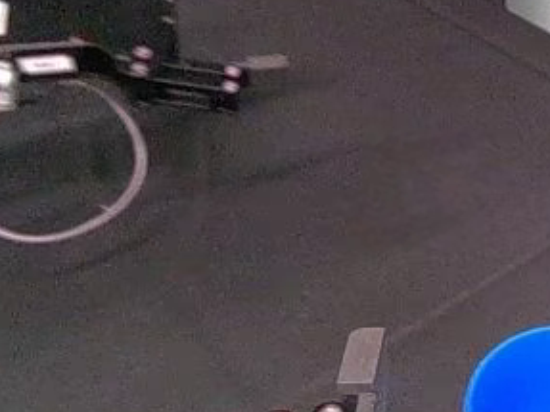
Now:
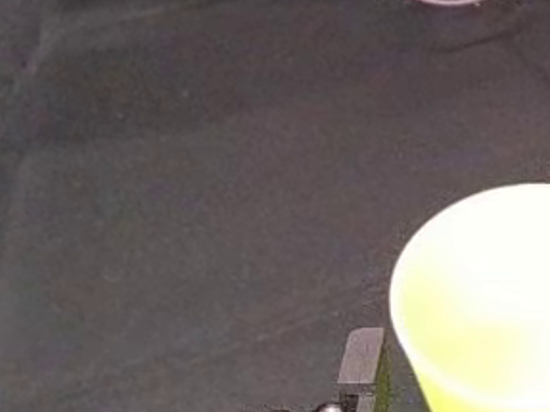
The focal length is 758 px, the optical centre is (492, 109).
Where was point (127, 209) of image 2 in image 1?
out of view
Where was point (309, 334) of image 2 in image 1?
out of view
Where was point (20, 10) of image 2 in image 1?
out of view
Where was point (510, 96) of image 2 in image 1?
[126, 322]
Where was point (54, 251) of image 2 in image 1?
out of view
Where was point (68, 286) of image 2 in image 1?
out of view
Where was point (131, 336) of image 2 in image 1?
out of view
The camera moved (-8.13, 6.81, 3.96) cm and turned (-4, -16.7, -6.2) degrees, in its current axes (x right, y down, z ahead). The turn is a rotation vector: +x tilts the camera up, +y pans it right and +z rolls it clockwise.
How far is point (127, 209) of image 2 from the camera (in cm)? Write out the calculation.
Match in image 1: out of view, so can't triangulate
Depth ~ 31.3 cm
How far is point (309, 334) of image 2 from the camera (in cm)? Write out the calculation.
Match in image 1: out of view, so can't triangulate
Depth ~ 25.8 cm
